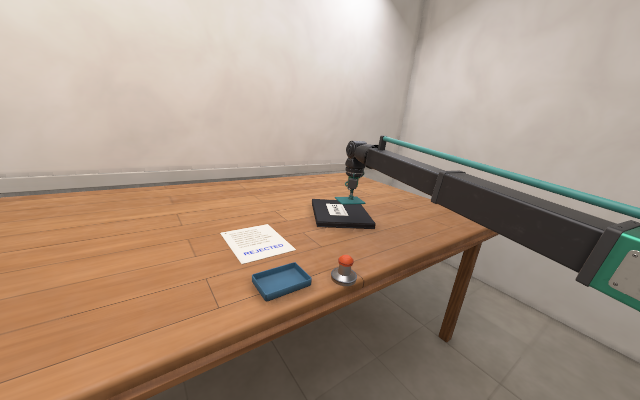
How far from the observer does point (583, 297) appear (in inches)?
62.45

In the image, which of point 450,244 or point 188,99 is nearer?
point 450,244

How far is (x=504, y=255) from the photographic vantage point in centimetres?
191.1

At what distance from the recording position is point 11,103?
1055mm

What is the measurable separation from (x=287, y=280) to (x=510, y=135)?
1.929 meters

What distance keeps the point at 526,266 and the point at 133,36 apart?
8.900 feet

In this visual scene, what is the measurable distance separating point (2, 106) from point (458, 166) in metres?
2.660

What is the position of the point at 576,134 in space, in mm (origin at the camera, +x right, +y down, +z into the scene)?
(1532, -391, 1529)

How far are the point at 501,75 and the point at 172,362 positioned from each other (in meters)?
2.348

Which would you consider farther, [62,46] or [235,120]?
[235,120]

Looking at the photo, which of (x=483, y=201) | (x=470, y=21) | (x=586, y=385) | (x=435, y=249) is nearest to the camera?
(x=483, y=201)

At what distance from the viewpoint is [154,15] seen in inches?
48.21

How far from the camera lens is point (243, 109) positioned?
159.3 cm

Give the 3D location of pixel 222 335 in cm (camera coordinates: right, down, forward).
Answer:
(-19.1, 26.6, 50.2)

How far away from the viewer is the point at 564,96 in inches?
61.09

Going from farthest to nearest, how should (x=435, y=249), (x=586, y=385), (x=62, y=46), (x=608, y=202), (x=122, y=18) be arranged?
(x=586, y=385)
(x=122, y=18)
(x=62, y=46)
(x=435, y=249)
(x=608, y=202)

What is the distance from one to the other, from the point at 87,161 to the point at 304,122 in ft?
4.109

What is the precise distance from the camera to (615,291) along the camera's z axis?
354 millimetres

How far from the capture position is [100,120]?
1.228 m

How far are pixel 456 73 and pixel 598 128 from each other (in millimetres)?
973

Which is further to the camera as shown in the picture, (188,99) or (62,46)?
(188,99)

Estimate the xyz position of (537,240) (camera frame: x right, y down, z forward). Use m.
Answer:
(0.371, 0.069, 0.437)

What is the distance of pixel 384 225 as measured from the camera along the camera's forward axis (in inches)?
43.04
